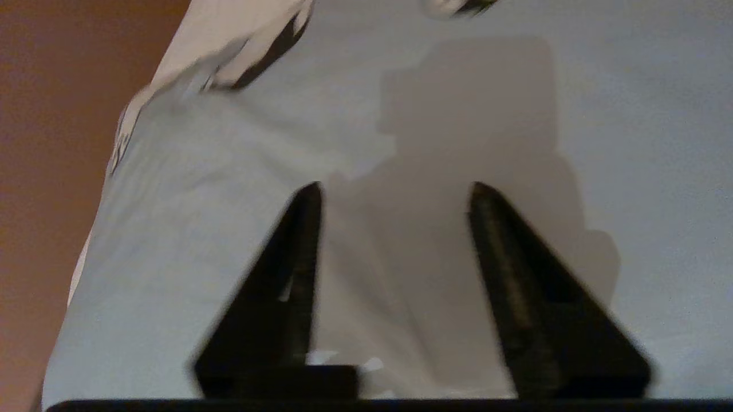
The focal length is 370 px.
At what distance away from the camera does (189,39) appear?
515mm

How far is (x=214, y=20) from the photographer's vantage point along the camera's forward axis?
50.2cm
